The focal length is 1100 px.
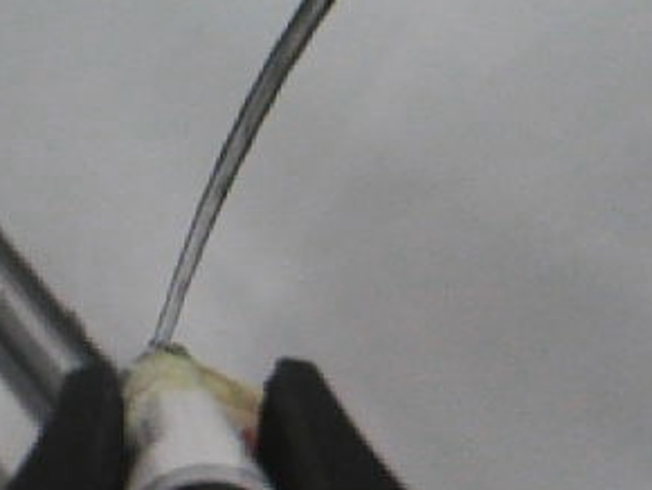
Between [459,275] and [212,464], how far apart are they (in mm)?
102

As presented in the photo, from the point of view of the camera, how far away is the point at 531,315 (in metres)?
0.181

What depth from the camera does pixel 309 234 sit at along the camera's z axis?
19.3cm

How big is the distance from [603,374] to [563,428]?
10 millimetres

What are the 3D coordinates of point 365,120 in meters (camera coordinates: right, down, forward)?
(0.007, -0.022, 0.195)

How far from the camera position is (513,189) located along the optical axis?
18.6cm

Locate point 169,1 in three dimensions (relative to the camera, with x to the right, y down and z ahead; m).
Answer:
(-0.030, -0.047, 0.208)

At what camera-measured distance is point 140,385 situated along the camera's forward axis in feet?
0.392

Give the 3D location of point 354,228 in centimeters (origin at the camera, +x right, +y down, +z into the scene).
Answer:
(0.5, -0.3, 19.1)

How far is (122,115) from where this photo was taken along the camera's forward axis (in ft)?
0.680

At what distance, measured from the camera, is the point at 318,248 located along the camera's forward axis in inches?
7.57

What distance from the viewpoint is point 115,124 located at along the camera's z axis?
0.207 metres

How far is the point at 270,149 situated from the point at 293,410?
104 mm

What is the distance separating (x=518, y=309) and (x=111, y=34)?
93 millimetres

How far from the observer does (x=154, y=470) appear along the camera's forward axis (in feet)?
0.290

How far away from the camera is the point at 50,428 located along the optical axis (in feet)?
0.317
